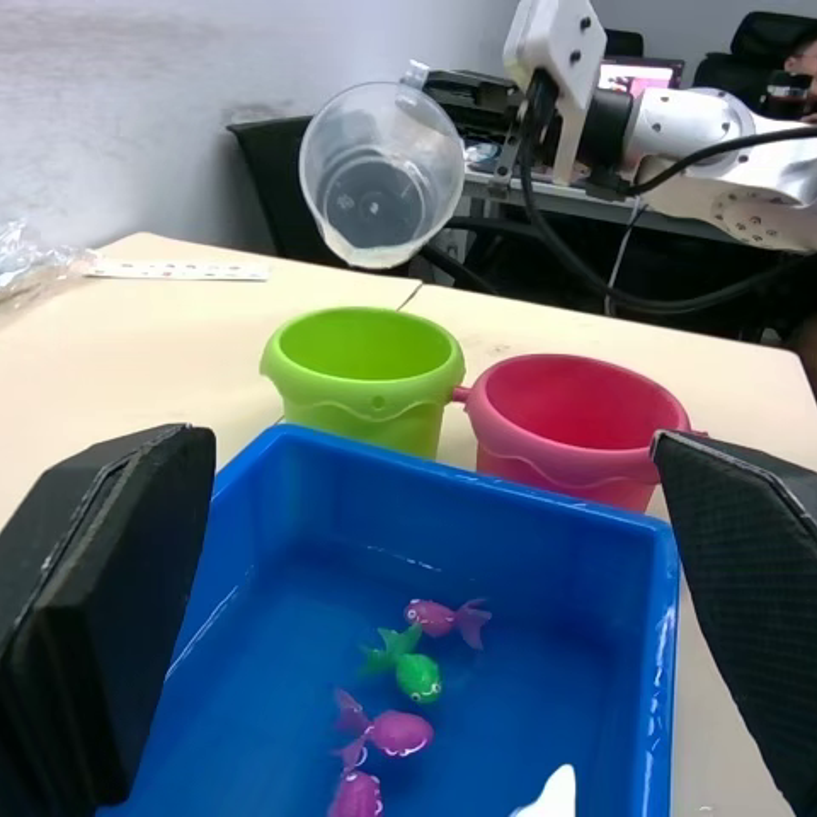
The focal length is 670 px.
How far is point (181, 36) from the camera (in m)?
0.848
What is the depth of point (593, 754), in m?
0.256
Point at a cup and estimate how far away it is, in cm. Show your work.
Position in the image: (383, 176)
Edges: (320, 230), (441, 108)
Span in pixels = √((441 - 320)² + (230 - 108)²) = 172 px
Real span ≈ 9.7 cm
Depth = focal length × real span / span in pixels = 670 × 9.7 / 172 = 37.8 cm
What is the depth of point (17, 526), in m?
0.063
